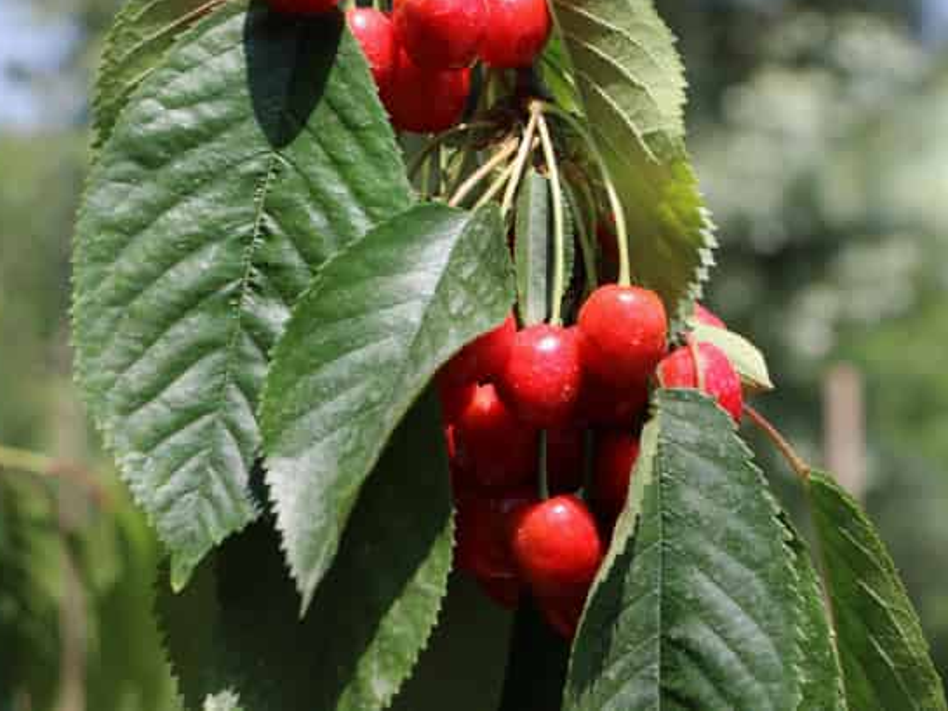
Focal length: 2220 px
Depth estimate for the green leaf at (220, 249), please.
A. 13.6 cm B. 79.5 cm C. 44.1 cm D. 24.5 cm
C
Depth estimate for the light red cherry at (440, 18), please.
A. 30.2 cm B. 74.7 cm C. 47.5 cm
C
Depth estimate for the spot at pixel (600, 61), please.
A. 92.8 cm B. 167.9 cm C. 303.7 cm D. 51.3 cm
D
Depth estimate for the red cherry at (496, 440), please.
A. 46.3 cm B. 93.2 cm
A
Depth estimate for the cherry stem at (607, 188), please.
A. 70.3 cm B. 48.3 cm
B
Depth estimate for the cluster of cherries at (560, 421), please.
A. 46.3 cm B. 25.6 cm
A
